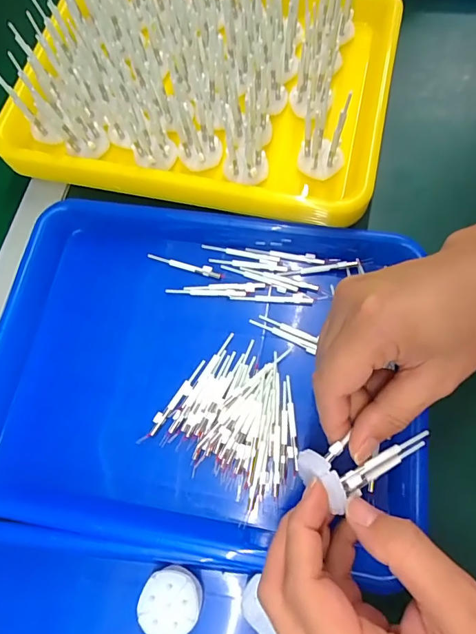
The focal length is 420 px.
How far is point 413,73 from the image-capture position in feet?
1.378

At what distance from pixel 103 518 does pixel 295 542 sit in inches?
5.85

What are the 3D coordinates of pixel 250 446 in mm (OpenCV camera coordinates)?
(9, 91, 307)

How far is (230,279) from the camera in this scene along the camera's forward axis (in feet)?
1.176

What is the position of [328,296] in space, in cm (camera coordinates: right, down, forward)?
(7.5, -1.8, 34.7)

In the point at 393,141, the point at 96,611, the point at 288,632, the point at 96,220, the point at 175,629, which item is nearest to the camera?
the point at 288,632

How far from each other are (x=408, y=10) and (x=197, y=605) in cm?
56.8

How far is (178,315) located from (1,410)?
152 mm

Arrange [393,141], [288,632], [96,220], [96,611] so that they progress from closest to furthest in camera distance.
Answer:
[288,632]
[96,611]
[96,220]
[393,141]

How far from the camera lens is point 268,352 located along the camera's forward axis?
338mm

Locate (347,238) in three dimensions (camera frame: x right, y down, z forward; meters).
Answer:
(0.090, -0.065, 0.339)

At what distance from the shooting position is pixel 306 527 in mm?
220

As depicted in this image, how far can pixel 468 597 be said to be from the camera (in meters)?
0.198

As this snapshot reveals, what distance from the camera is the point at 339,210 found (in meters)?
0.319

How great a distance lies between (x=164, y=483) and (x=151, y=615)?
0.254 feet

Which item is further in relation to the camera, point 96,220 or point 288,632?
point 96,220

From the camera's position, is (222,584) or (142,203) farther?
(142,203)

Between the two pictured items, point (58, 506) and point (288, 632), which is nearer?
point (288, 632)

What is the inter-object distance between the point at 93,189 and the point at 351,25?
11.45 inches

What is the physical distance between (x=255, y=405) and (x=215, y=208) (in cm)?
16.7

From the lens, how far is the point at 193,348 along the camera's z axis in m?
0.350

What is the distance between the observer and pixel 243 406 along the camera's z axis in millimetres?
319

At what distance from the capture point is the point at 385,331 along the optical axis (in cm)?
21.3
